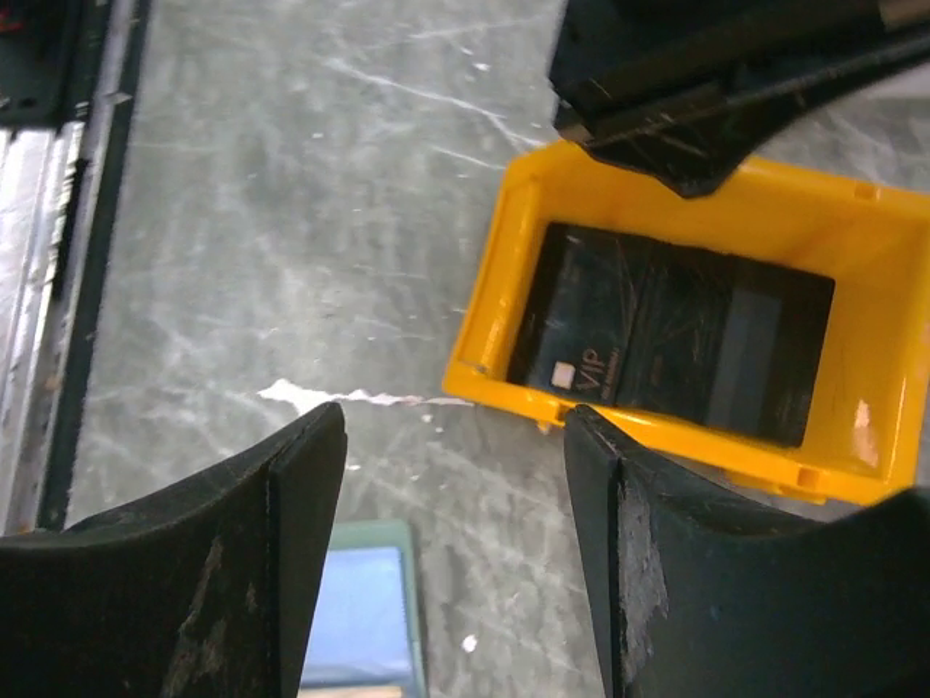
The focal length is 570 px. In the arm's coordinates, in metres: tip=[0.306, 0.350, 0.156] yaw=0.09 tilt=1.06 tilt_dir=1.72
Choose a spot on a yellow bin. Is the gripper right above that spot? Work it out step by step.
Yellow bin: at (860, 233)
Where the gripper would land: (498, 427)
Gap right in the picture ≈ 0.155 m
Gap up in the picture ≈ 0.079 m
Picture right, in the arm's axes = (cos(yaw), sin(yaw)) = (cos(0.09), sin(0.09)) = (0.996, 0.090)
Picture up, in the arm's axes = (-sin(yaw), cos(yaw)) = (-0.090, 0.996)
Move = gap right × picture right + gap up × picture up = 0.155 × (0.996, 0.090) + 0.079 × (-0.090, 0.996) = (0.147, 0.093) m
Target = tip + move = (0.306, 0.350) + (0.147, 0.093) = (0.453, 0.443) m
Distance to move = √(0.147² + 0.093²) = 0.174 m
Lined up (within 0.02 m)? 0.174 ≥ 0.02, so no
